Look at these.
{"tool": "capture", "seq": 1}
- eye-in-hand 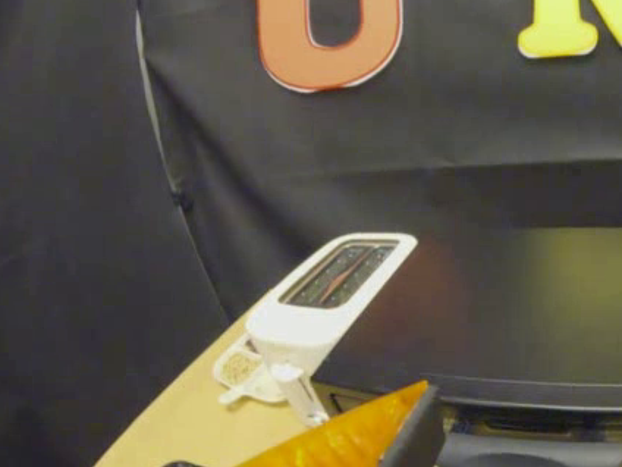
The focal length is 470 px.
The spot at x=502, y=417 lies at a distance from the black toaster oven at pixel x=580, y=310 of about 4.0 in.
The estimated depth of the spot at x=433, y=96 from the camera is 25.5 in.
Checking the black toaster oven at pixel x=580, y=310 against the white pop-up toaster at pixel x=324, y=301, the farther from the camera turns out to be the white pop-up toaster.
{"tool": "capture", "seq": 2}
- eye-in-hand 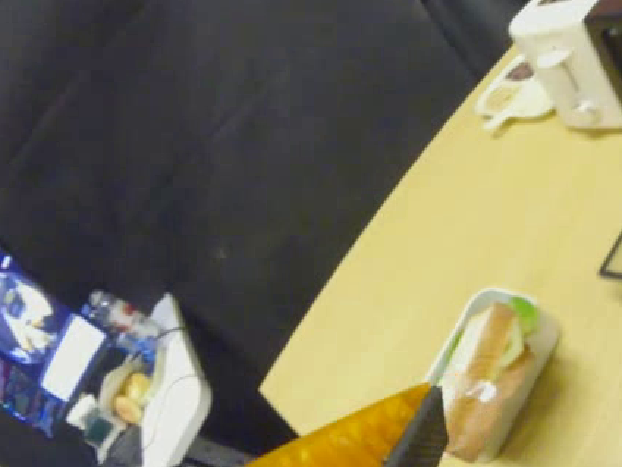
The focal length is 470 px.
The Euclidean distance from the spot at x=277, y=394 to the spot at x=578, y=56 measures 21.7 in.
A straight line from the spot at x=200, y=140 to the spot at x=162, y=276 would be 15.4 in long.
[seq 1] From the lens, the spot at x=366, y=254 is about 19.1 in away.
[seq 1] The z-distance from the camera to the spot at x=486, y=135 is 24.7 in.
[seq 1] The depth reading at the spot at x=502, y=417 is 8.7 in.
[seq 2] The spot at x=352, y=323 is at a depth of 21.6 in.
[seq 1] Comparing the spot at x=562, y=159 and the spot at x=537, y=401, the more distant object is the spot at x=562, y=159.
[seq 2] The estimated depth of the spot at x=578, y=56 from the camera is 14.0 in.
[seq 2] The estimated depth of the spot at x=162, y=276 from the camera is 45.9 in.
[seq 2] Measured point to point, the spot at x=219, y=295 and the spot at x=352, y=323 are 28.4 in apart.
